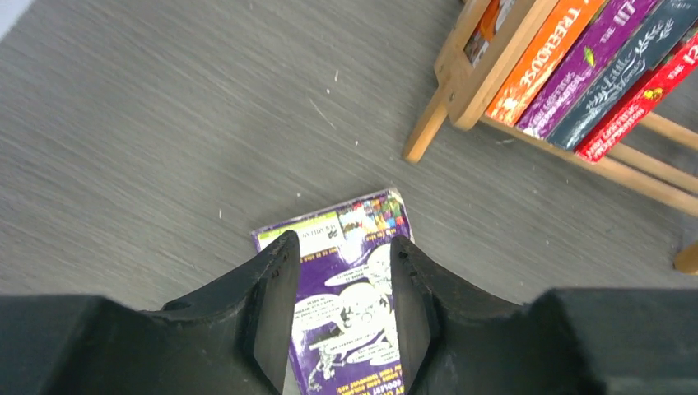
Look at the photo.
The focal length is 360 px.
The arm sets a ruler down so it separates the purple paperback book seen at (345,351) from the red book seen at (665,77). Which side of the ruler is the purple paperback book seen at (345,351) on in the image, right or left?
left

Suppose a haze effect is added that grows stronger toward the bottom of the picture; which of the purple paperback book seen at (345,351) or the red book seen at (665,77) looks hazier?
the purple paperback book

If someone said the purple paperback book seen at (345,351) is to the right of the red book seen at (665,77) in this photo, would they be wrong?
yes

